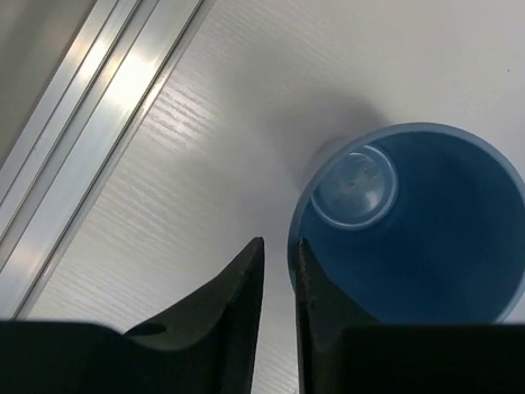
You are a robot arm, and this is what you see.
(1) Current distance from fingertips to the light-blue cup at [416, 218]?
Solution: 101 millimetres
